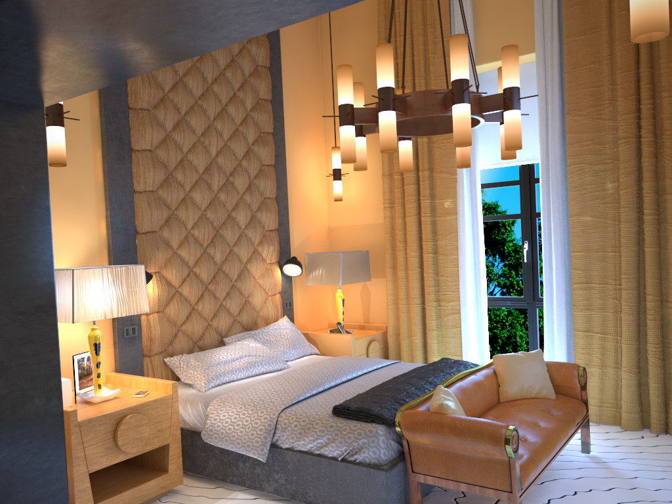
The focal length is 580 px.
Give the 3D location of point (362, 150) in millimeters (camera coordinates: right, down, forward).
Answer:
(163, -697, 3568)

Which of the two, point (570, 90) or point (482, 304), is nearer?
point (570, 90)

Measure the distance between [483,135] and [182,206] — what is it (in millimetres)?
2770

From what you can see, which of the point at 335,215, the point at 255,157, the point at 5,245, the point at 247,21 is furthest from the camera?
the point at 335,215

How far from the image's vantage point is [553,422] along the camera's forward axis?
11.3 feet

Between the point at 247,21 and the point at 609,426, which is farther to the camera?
the point at 609,426

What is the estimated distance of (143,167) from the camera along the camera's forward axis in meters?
4.13

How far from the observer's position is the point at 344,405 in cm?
322

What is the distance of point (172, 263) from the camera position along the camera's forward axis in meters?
4.33

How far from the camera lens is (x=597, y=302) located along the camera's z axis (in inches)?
177

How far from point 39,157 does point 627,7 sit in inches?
159

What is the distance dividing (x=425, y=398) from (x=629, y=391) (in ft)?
6.47

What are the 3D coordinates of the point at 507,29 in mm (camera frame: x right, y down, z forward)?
(1452, -1988, 4923)

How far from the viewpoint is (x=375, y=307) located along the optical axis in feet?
19.1

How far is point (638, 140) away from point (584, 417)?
2.04m

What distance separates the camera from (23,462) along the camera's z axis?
228 centimetres

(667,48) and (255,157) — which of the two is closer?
(667,48)

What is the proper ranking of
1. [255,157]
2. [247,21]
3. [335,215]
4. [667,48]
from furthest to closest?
[335,215], [255,157], [667,48], [247,21]

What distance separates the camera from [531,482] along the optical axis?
2885 mm

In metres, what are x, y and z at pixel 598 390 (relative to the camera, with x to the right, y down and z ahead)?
(2.04, 0.98, 4.52)

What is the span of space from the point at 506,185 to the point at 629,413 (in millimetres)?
2140

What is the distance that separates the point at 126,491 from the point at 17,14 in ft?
8.75

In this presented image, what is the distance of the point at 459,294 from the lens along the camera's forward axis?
16.9 feet
